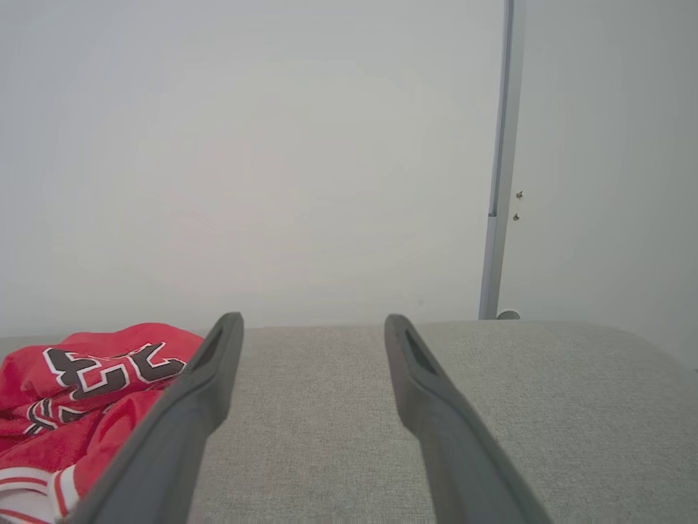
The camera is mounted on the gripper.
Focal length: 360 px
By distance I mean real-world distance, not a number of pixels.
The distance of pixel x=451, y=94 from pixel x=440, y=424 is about 565mm.
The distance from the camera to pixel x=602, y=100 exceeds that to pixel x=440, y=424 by 535mm.
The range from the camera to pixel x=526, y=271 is 703mm.
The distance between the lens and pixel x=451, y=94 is 547mm.
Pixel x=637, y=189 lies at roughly 662mm from the camera.
